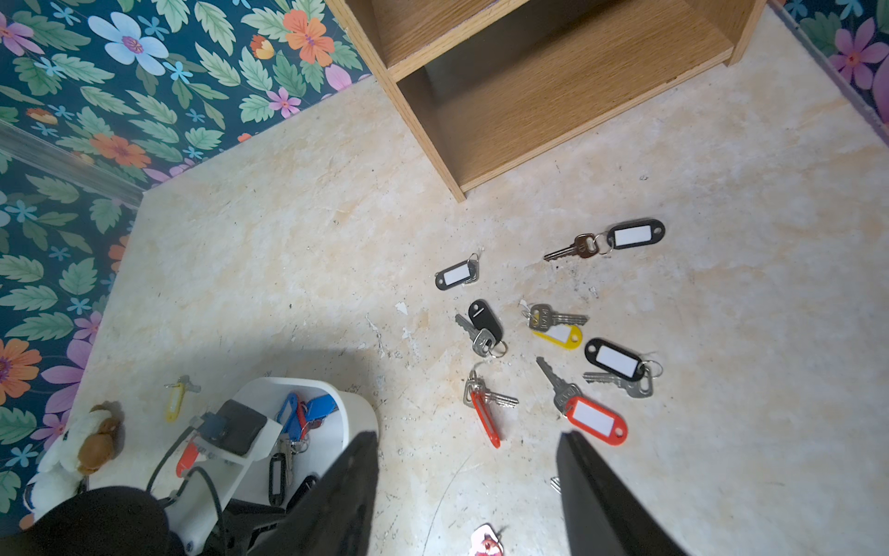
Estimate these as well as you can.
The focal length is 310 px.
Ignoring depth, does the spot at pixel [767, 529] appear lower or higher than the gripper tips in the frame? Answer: Lower
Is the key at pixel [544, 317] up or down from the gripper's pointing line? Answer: Down
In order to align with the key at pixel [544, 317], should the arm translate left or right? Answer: Right
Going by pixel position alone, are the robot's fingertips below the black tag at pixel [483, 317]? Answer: Yes
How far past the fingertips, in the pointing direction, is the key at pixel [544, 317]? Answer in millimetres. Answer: 189 millimetres
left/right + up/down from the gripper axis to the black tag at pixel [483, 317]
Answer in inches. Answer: 0.9 inches right; 3.7 inches down
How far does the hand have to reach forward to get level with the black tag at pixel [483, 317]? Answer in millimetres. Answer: 205 millimetres
